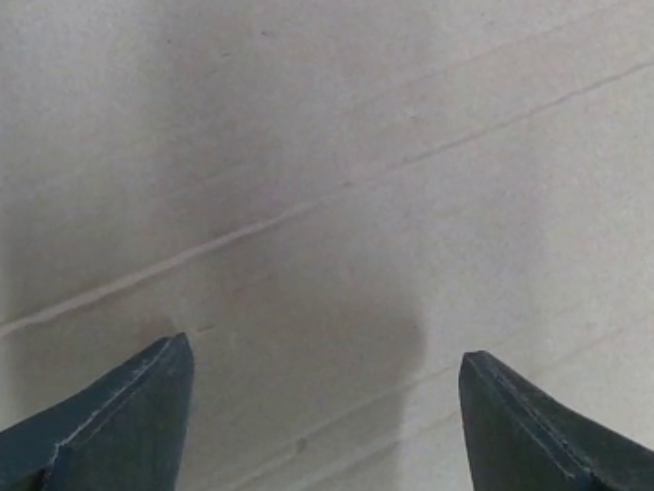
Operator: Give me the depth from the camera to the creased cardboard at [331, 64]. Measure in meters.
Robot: I'd say 0.156 meters.
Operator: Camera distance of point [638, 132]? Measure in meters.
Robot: Somewhere near 0.178 meters.
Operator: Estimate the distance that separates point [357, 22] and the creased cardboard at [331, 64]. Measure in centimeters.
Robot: About 1.1 centimeters.
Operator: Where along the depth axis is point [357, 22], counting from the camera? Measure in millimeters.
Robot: Close to 157 millimeters.
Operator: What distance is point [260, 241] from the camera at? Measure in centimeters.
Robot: It's about 15.4 centimeters away.
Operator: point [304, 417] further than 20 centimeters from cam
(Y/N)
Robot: N
